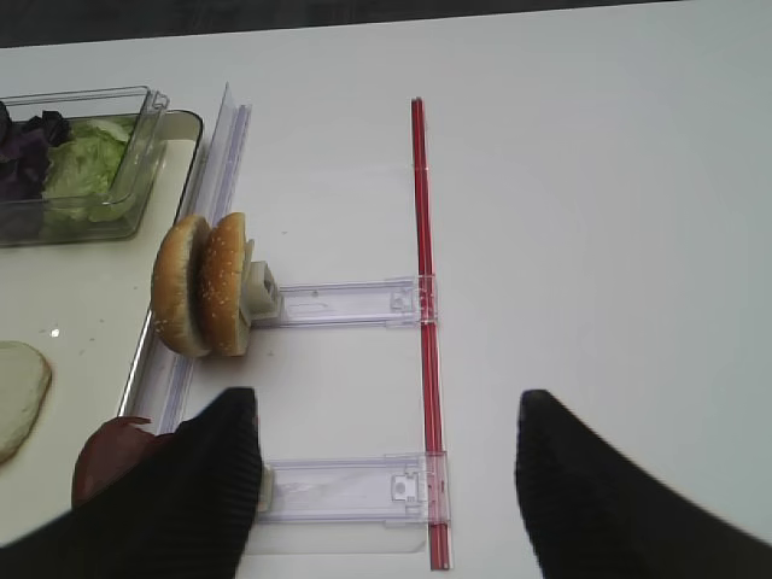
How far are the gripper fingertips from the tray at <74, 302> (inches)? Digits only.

15.3

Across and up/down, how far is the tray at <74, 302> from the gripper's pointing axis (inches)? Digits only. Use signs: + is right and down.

(-9.0, 4.2)

